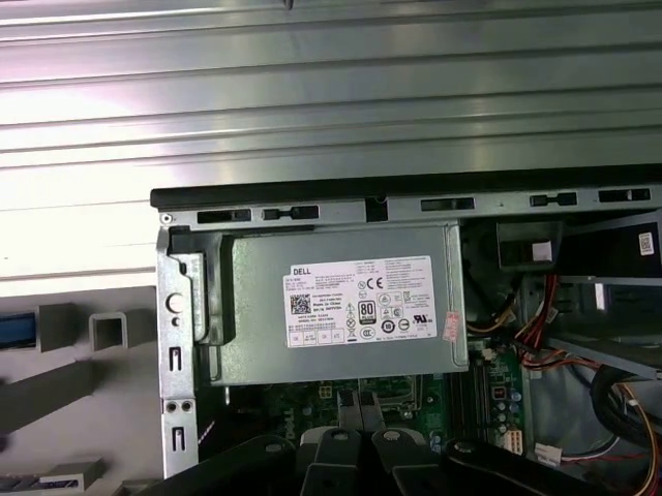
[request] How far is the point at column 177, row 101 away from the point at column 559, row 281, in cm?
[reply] Roughly 36.5 cm.
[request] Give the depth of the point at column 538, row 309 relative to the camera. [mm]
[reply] Looks like 316 mm.
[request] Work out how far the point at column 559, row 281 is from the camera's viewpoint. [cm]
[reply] Close to 31.9 cm.
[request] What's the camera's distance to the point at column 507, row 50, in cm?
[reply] Its depth is about 38.2 cm.
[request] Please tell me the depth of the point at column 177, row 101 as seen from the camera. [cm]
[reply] 37.7 cm.
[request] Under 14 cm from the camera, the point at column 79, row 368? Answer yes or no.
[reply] no
